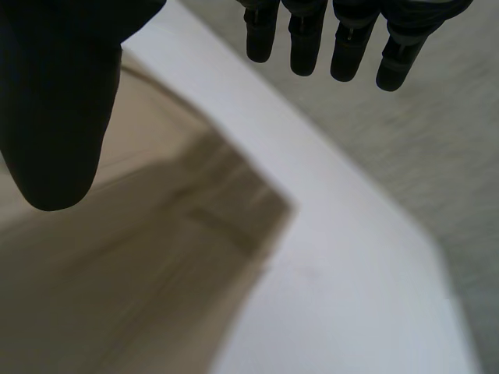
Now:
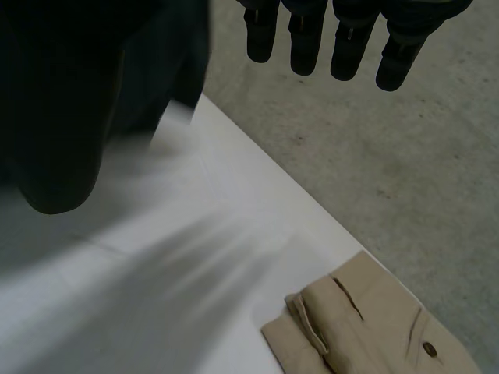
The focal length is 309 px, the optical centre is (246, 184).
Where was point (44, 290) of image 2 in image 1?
out of view
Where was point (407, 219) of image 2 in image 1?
[419, 148]
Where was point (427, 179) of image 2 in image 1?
[446, 102]
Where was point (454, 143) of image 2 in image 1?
[483, 58]
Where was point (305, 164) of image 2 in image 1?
[308, 91]
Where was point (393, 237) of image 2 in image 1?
[402, 168]
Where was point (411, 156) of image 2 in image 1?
[430, 75]
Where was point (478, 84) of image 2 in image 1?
out of view
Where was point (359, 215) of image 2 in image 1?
[366, 145]
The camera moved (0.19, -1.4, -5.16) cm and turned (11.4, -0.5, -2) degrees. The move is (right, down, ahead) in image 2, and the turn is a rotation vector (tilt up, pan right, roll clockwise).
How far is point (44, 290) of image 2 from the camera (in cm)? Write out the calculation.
Same point in image 1: out of view, so can't triangulate
Depth ≈ 19.0 cm
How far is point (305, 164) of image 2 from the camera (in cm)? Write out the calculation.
Same point in image 1: (308, 91)
Lens distortion: small
With the camera's turn undone = (308, 91) rotated by (-11.4, 0.5, 2) degrees = (310, 157)
Disparity in y = 157 − 164 = -7 px, too small to triangulate
Depth ≈ 68.0 cm
